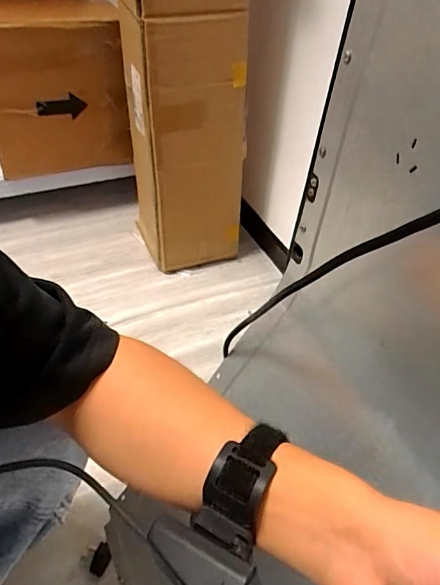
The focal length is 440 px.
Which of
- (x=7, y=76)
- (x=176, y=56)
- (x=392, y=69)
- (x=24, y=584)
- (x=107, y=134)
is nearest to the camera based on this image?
(x=392, y=69)

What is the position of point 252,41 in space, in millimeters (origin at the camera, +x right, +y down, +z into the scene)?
(86, -664, 1103)

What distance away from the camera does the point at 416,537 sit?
221 millimetres

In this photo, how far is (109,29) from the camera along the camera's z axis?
859mm

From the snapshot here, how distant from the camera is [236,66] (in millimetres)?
753

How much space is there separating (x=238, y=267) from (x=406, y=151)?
0.853 meters

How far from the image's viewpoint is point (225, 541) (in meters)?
0.261

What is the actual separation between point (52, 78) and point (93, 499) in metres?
0.798

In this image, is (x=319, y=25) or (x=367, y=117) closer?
(x=367, y=117)

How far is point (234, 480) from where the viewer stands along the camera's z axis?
0.265 meters

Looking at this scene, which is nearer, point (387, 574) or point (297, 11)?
point (387, 574)

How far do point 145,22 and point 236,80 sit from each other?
19.1 cm

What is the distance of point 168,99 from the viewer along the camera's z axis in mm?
754

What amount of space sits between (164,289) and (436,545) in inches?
33.87

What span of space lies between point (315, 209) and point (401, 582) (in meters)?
0.251

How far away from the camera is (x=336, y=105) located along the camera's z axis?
0.995ft

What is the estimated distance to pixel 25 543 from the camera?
0.388 meters

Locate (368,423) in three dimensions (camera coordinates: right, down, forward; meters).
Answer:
(0.122, 0.106, 0.367)

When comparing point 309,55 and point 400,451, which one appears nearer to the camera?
point 400,451

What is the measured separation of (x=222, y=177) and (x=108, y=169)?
1.249 ft

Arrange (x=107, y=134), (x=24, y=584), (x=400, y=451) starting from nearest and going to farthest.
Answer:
(x=400, y=451) → (x=24, y=584) → (x=107, y=134)

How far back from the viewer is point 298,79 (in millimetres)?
1156

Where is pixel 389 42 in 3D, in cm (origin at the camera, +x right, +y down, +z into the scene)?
(10.1, -14.9, 24.5)
